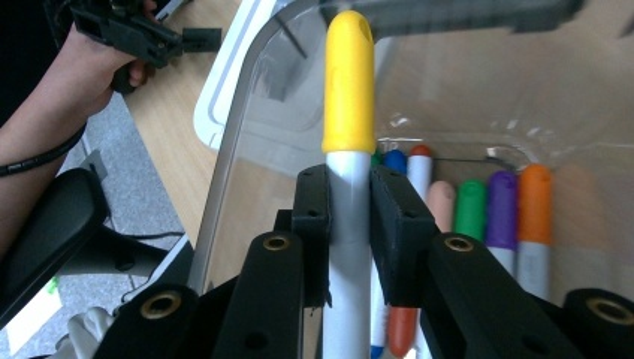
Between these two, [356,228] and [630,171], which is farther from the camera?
[630,171]

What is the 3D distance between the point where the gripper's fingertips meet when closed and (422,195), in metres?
0.12

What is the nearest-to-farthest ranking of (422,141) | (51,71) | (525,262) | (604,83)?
(604,83) < (525,262) < (422,141) < (51,71)

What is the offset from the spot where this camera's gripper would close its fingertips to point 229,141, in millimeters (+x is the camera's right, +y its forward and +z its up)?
(-47, 31, 23)

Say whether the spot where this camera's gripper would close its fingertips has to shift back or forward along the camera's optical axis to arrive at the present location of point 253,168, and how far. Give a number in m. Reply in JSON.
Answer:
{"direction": "forward", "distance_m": 0.050}

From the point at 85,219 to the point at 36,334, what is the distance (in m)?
1.39

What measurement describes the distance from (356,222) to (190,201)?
0.826ft

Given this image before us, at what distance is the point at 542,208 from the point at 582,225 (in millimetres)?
30

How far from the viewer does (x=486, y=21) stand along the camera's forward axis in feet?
0.43

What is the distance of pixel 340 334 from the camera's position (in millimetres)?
95

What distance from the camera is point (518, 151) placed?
0.700 feet

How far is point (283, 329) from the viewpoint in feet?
0.16

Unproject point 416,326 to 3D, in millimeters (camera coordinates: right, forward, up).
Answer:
(61, 198, -90)

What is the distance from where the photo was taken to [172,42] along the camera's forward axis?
0.996 feet

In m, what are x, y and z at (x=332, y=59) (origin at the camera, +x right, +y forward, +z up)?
(0.006, 0.112, 0.041)

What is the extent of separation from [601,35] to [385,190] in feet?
0.36

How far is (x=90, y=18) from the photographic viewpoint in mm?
284

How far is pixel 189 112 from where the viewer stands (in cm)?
34.2

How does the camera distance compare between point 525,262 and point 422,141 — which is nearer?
point 525,262

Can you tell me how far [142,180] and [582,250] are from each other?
4.371ft

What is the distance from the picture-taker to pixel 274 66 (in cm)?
15.9

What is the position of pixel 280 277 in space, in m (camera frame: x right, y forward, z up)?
(-0.007, 0.062, -0.019)

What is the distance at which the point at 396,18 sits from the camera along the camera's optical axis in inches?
5.69

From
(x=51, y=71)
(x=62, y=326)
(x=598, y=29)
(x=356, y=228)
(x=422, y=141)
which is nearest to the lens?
(x=356, y=228)

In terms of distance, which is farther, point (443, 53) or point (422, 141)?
point (422, 141)

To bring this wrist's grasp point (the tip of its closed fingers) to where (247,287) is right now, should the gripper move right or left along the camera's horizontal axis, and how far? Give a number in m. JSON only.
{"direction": "left", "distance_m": 0.021}

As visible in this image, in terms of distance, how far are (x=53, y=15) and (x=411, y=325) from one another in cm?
42.0
